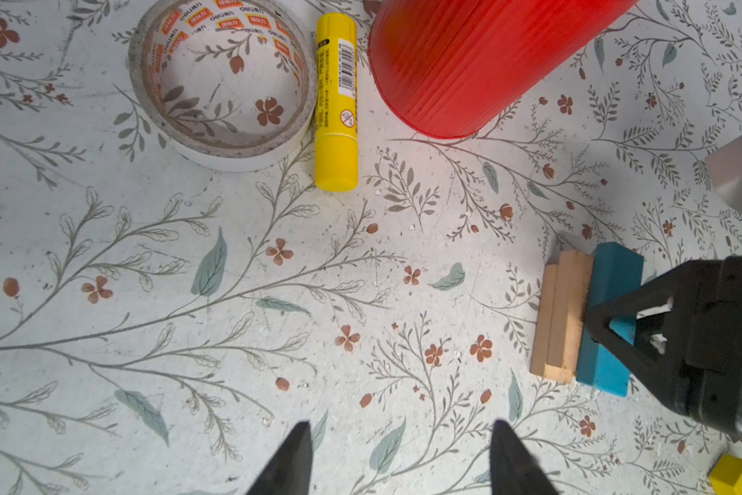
Prompt: How far is the blue plank near (603, 373) laterally from where the fingertips are?
Response: Right 0.128 m.

Prompt: Measured only along the gripper's pointing direction, how far away from the fingertips is the blue plank near (603, 373)?
Response: Roughly 0.103 m.

